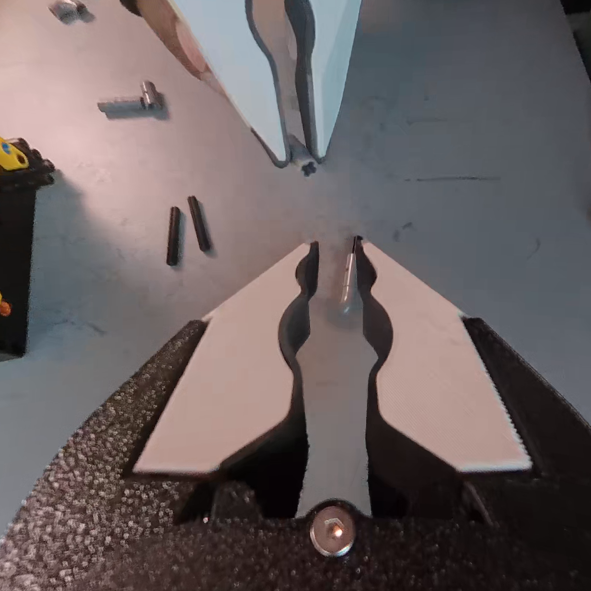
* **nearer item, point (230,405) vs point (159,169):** point (230,405)
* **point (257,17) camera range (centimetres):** 24.2
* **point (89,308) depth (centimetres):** 19.9
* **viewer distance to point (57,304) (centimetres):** 20.1
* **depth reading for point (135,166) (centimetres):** 22.0
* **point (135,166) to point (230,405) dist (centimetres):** 18.5
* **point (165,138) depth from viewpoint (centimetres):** 22.3
